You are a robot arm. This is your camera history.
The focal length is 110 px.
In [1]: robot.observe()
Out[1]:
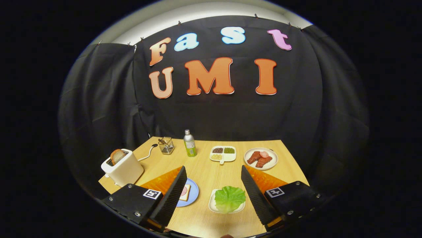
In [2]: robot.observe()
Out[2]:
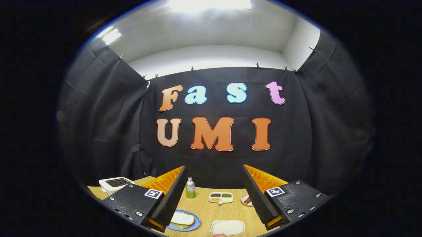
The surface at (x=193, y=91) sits 110.6 cm from the camera.
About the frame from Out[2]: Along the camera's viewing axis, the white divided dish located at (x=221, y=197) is 55.0 cm out.
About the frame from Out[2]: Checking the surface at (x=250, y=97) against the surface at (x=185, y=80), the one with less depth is the surface at (x=250, y=97).
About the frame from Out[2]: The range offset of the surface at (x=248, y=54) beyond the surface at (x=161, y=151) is 74.1 cm.
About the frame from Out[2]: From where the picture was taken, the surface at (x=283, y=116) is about 88.9 cm away.
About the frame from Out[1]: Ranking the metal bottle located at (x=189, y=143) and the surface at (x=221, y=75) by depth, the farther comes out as the surface at (x=221, y=75).
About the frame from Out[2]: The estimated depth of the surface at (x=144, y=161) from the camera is 99.4 cm.
